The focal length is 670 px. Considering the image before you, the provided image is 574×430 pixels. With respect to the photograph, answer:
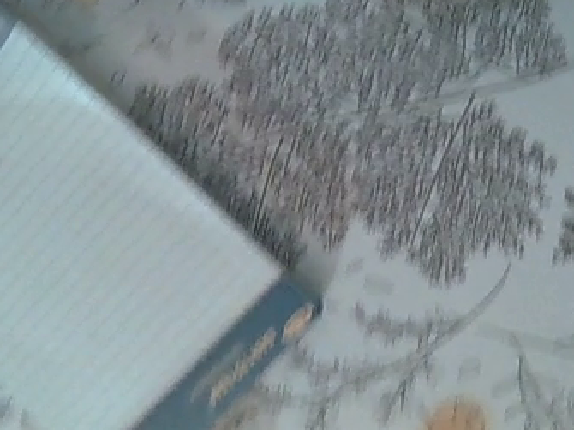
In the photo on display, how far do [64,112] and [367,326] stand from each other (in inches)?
4.64

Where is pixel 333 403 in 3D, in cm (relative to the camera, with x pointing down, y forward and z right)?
(6.1, 21.8, 1.5)

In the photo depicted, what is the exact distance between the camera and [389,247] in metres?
0.214

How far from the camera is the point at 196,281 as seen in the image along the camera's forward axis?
0.692ft

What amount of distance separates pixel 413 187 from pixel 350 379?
65mm

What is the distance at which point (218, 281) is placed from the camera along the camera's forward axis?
0.210 metres

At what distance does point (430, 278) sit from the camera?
0.700 feet

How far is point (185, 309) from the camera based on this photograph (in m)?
0.212

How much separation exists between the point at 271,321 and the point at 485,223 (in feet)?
0.242

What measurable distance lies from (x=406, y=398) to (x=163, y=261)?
0.089 meters

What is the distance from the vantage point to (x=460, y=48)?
210 millimetres

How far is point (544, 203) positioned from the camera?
20.9cm

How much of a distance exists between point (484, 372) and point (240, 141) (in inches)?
4.21

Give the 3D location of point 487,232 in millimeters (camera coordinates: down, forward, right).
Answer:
(5, 211, 63)

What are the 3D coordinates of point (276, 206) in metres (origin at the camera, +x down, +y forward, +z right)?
(-0.003, 0.217, -0.003)

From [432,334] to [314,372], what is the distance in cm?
4.0

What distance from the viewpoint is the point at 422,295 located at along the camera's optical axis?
8.42 inches

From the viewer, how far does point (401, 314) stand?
0.704 ft
